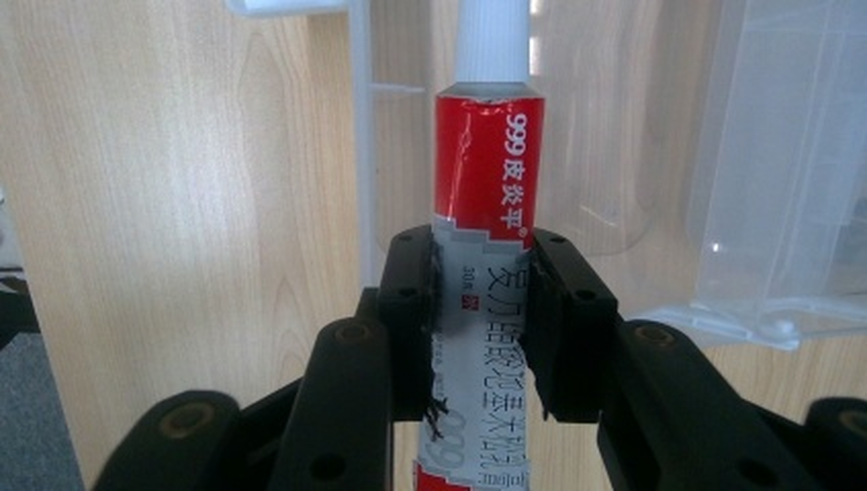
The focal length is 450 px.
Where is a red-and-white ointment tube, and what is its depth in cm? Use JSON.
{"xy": [489, 107], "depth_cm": 8.1}
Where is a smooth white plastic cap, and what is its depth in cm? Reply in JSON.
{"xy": [491, 56], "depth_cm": 8.6}
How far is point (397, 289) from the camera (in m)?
0.079
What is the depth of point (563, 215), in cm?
26.9
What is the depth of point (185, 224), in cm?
23.3
